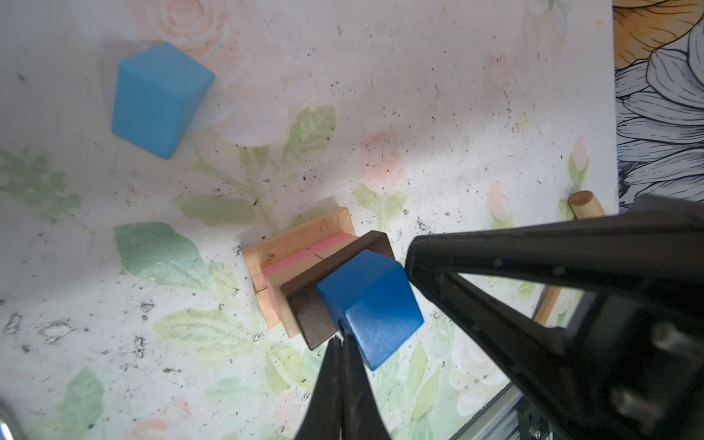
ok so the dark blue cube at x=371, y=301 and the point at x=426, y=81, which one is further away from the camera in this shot The point at x=426, y=81, it's more distant.
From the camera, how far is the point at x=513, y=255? I'd say 7.6 cm.
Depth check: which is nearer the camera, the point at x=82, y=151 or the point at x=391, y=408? The point at x=82, y=151, it seems.
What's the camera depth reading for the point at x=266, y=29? Its depth is about 16.0 cm.
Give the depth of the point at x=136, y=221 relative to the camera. 13.7 cm or so.
